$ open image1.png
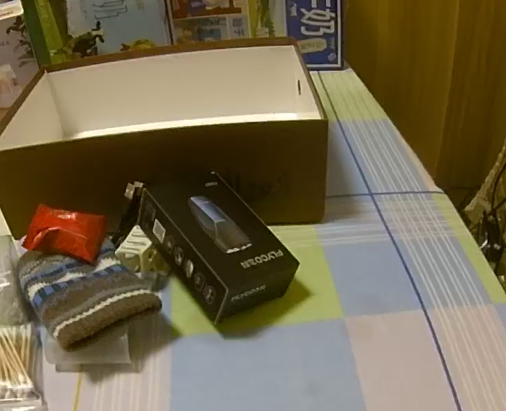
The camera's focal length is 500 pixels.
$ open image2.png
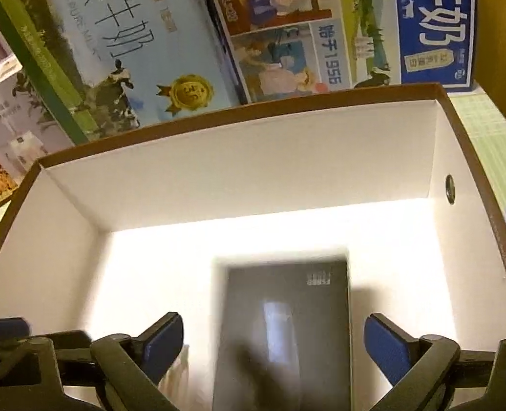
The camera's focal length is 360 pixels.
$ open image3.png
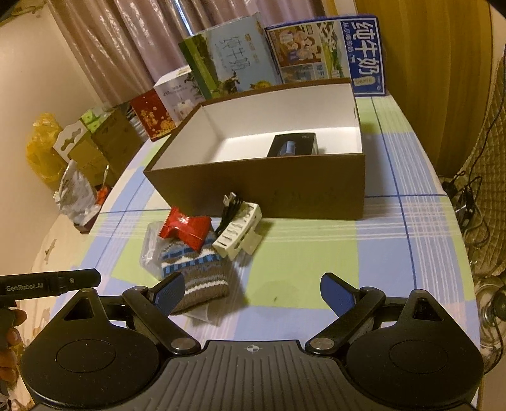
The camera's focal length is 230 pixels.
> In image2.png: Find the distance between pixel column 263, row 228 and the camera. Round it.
13 inches.
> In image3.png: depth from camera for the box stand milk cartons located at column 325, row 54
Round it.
18 inches.
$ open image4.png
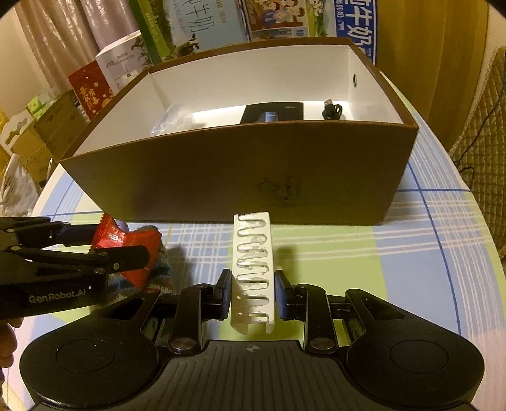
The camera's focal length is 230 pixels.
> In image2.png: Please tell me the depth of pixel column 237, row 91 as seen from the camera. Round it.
16 inches.
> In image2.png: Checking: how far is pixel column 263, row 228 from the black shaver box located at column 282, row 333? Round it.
5 inches.
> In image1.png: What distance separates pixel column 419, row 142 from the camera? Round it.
43 inches.
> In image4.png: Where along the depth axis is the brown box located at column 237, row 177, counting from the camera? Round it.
7 inches.
